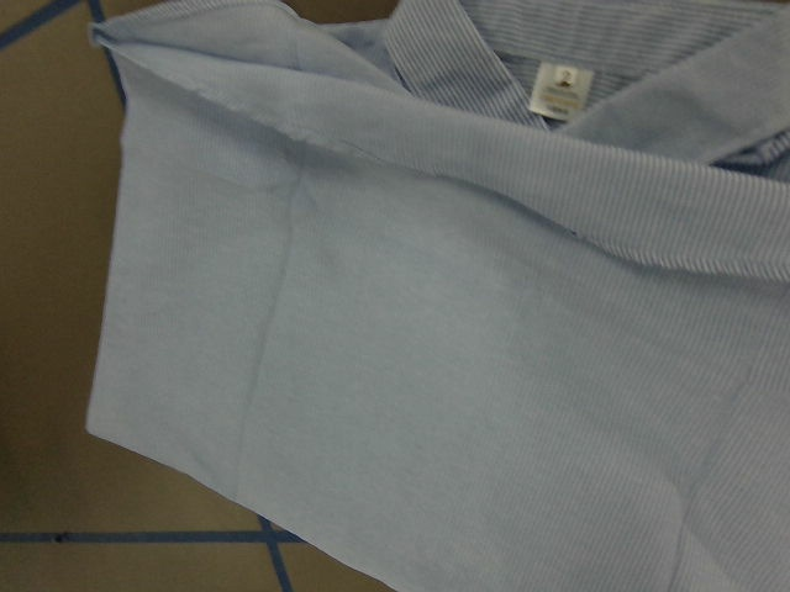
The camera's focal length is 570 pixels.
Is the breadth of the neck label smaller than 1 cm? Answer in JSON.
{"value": false}
